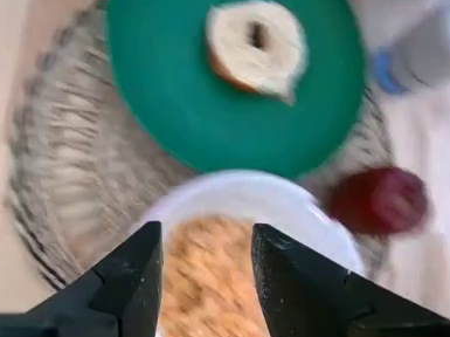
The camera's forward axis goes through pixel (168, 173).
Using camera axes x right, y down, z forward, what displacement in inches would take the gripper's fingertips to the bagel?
(2.5, -5.9, 9.3)
